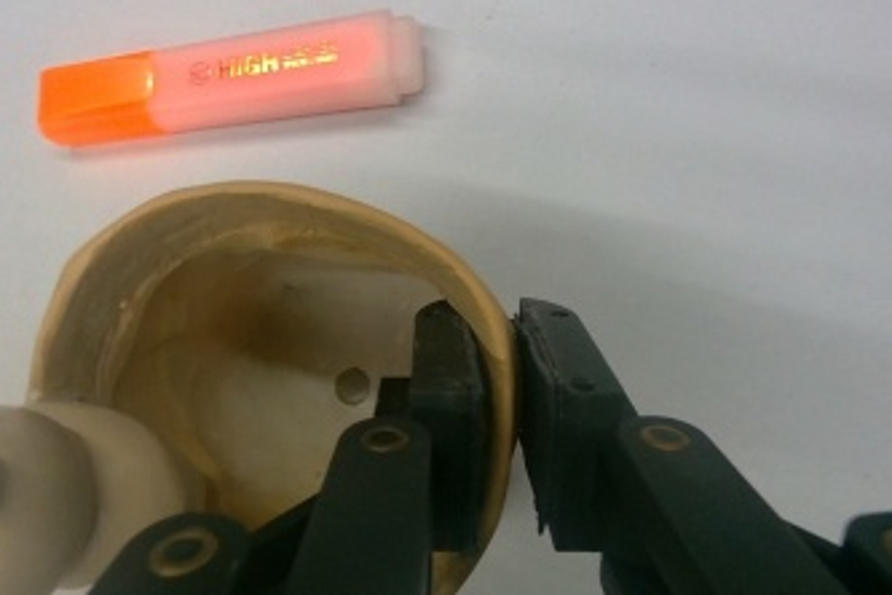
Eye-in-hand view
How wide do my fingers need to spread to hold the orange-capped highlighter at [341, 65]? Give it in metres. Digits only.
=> 0.022
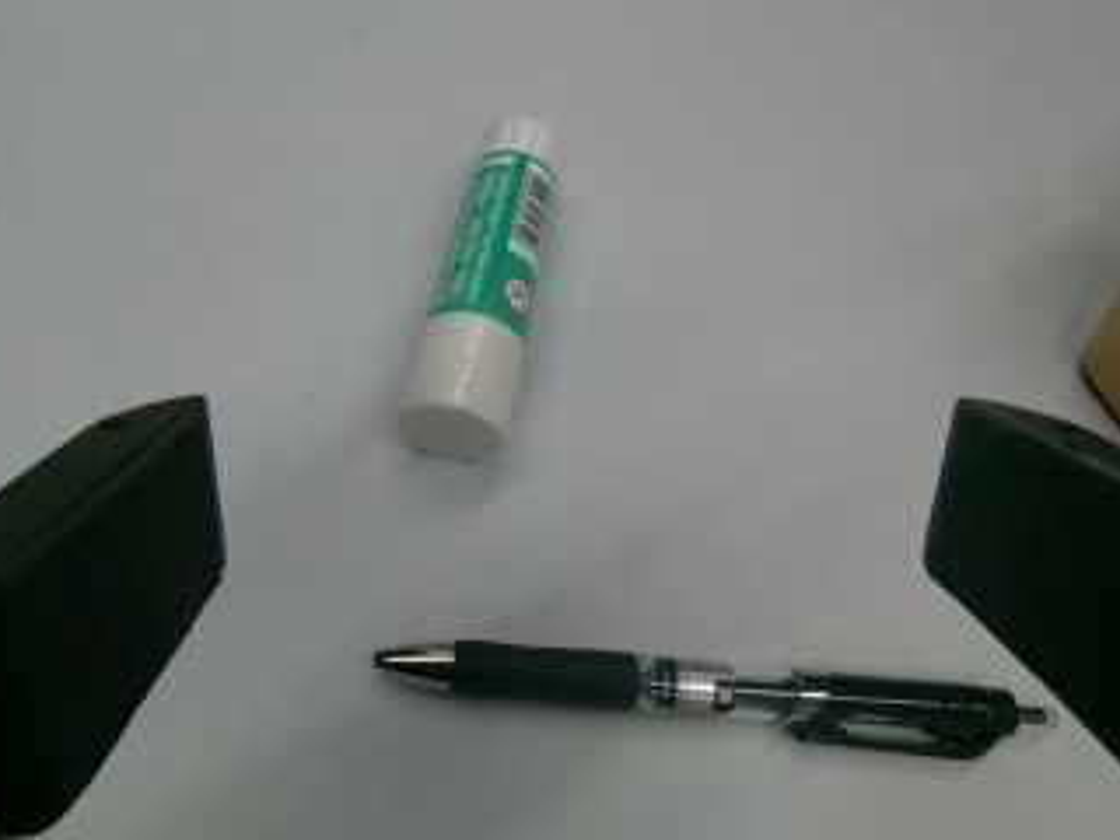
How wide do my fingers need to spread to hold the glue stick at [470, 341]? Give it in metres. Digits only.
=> 0.021
